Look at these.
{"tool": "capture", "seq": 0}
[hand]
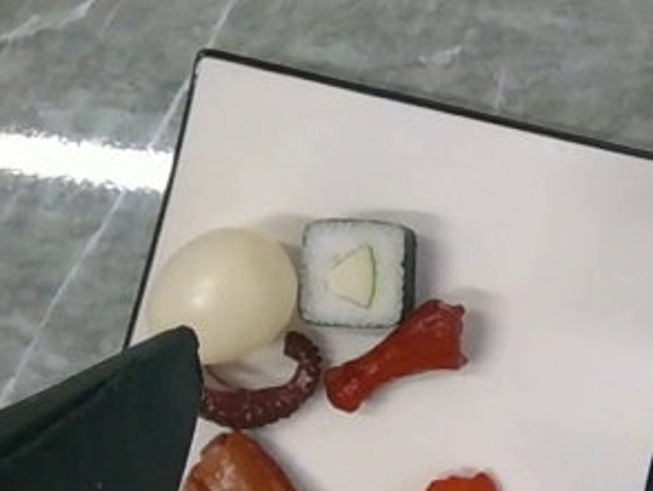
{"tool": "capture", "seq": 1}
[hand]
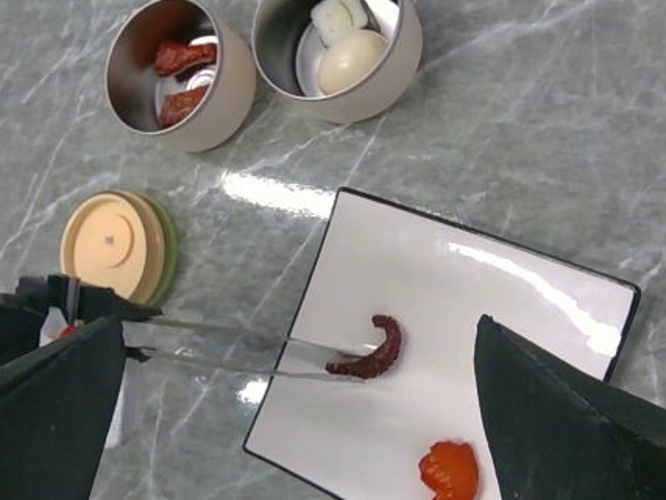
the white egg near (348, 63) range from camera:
446 mm
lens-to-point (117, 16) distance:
601 mm
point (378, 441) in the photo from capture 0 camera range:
347 mm
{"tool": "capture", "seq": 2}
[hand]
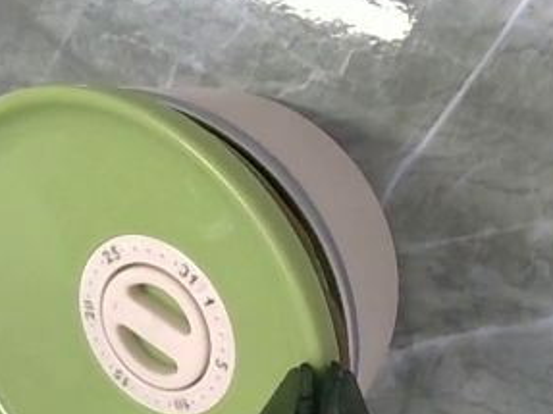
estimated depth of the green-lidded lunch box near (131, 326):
170 mm
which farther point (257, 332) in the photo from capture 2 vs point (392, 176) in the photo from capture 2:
Point (392, 176) in the photo from capture 2
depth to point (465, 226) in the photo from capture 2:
216 mm
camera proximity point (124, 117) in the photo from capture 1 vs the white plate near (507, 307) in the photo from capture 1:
The white plate near (507, 307) in the photo from capture 1
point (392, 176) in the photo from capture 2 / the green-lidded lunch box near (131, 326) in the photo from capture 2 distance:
91 mm
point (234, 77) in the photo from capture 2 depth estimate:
233 mm
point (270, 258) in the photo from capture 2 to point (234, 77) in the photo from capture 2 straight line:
103 mm
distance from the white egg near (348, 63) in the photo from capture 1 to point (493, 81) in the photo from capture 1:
106 mm
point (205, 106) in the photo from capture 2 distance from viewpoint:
170 mm
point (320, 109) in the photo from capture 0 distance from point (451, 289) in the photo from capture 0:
89 mm
